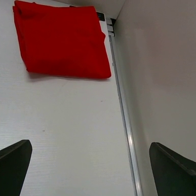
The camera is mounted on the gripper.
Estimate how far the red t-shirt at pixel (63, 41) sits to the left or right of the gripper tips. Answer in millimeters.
81 millimeters to the left
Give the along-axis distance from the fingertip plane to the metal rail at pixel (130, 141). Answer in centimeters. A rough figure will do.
20 centimeters
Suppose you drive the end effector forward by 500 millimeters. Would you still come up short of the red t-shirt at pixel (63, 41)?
no
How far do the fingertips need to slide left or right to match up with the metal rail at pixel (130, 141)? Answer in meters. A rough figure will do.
0.09 meters to the right
